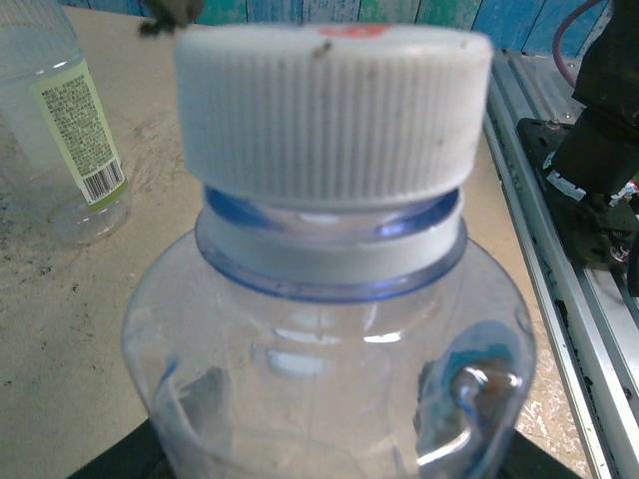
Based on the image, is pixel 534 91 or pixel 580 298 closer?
pixel 580 298

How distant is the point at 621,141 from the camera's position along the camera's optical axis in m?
0.292

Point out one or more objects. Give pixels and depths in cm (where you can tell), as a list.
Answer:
- ribbed white bottle cap (334, 110)
- clear plain bottle (329, 339)
- green-yellow label (70, 130): 20.9 cm

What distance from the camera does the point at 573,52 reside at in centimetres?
55.8

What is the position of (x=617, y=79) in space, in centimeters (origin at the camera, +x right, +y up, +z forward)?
(20.5, 11.1, 26.7)

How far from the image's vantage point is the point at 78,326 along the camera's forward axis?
22.8 cm

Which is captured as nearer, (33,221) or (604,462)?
(604,462)

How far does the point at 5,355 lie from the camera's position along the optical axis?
0.213m

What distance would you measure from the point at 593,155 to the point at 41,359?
1.341 feet

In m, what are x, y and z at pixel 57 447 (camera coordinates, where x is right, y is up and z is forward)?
(-0.128, -0.101, 0.187)

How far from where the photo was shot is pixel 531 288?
281 millimetres

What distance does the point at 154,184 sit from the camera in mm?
313

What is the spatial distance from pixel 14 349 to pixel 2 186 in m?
0.150

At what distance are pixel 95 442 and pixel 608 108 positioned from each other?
1.270 ft

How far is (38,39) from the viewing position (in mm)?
179

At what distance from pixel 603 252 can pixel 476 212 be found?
0.099m

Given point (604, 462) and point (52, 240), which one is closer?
point (604, 462)

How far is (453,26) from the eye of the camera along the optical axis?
55.0cm
